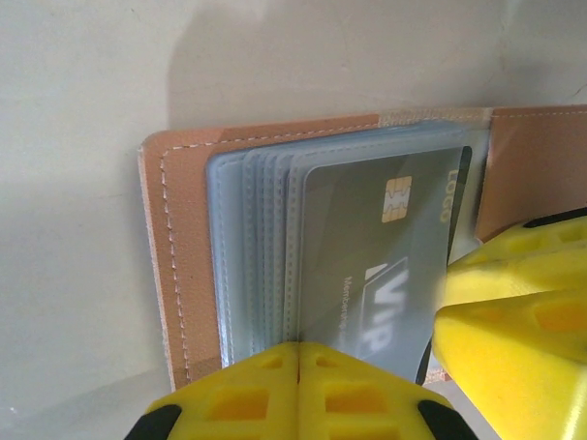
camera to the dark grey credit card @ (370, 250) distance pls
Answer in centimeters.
Around 9.5 centimeters.

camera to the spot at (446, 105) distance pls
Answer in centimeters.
Around 11.1 centimeters.

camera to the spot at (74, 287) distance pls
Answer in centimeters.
Around 7.2 centimeters.

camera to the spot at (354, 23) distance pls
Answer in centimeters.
Around 8.6 centimeters.

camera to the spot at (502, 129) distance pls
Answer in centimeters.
Around 11.8 centimeters.

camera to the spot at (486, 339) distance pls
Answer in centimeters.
Around 8.3 centimeters.

